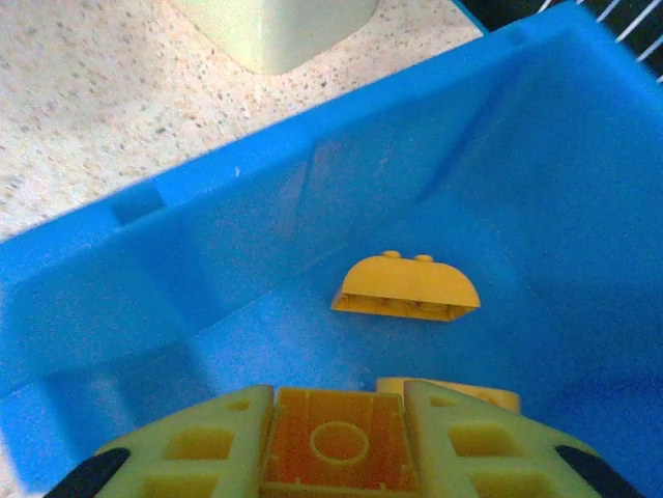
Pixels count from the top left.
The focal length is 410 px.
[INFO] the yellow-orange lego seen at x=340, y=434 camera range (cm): 7.5
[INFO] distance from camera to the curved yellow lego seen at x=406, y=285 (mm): 184
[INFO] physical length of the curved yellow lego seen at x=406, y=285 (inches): 2.5
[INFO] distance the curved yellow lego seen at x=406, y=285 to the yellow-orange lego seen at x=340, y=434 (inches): 4.5
